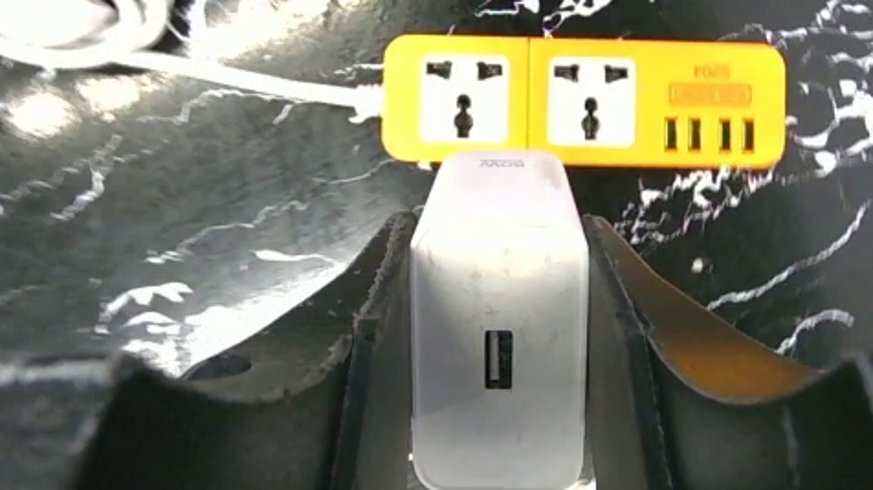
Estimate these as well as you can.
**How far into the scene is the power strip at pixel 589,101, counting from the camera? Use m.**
Roughly 0.279 m from the viewpoint.

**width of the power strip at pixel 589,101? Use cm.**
roughly 4.9 cm

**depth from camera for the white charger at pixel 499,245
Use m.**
0.123 m or so.

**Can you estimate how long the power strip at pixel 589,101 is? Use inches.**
Around 6.2 in, longest side.

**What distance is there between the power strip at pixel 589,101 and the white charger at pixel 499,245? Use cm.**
The distance is about 16.3 cm.

